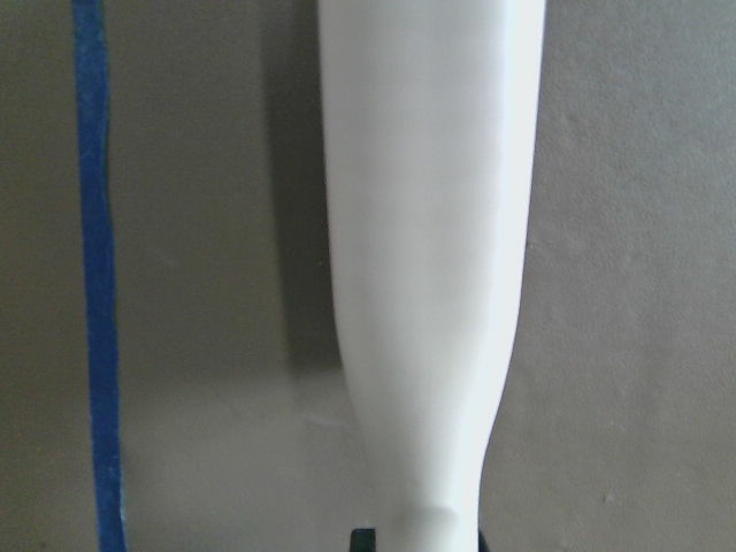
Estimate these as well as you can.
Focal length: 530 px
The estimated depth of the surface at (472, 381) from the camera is 100 mm.
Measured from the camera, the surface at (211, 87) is 156 mm away.
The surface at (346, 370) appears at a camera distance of 112 mm.
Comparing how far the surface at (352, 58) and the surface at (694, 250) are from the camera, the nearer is the surface at (352, 58).
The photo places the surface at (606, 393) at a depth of 172 mm.
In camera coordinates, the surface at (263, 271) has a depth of 167 mm.
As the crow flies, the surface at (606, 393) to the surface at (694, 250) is 52 mm.
